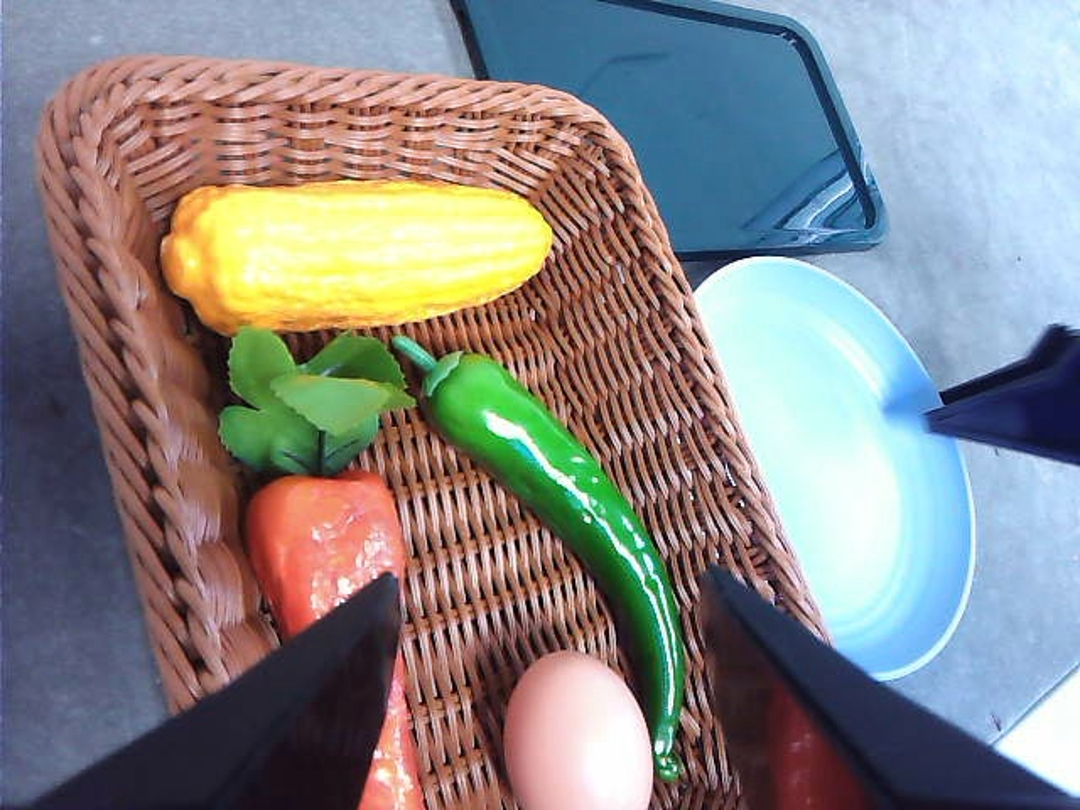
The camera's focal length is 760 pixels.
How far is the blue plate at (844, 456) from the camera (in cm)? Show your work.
True span ≈ 20.6 cm
Edges: (776, 256), (941, 652)
Span in pixels = sqrt((941 - 776)^2 + (652 - 256)^2) = 429 px
Depth = focal length * true span / span in pixels = 760 * 20.6 / 429 = 36.5 cm
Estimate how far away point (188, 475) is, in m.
0.184
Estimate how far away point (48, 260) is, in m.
0.238
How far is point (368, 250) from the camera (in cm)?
23.0
